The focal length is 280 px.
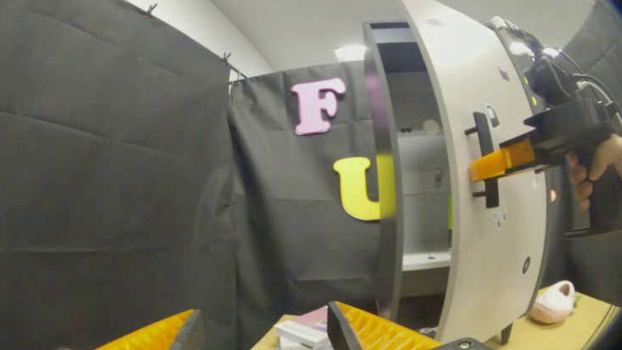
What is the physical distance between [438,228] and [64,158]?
113.6cm

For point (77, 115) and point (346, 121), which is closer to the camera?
point (77, 115)

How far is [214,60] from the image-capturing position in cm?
142.1

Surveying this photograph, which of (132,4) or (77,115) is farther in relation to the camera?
(132,4)

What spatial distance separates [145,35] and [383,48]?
1.001 m

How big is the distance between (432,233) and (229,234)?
2.896 feet

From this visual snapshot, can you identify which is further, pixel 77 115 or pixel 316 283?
pixel 316 283

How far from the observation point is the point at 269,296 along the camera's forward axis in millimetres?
1104

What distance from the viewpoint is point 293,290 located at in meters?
1.100

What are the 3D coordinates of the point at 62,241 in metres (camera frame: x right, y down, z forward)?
(-0.652, 0.221, 0.475)

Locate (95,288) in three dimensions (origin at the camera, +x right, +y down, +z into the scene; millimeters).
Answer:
(-603, 398, 534)

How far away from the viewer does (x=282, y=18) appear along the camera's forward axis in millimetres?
2586

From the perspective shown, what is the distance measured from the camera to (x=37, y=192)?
1.395ft

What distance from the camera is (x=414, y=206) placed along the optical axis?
78.6 centimetres

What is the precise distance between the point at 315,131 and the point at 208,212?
2.260ft

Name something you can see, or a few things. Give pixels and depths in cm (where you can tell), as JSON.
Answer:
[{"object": "cabinet door", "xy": [490, 198]}, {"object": "pale shelf", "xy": [425, 259], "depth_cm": 55.1}, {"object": "dark vertical handle", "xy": [484, 133]}]

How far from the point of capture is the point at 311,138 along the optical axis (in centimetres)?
134.6

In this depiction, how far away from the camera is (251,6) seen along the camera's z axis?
232.7cm
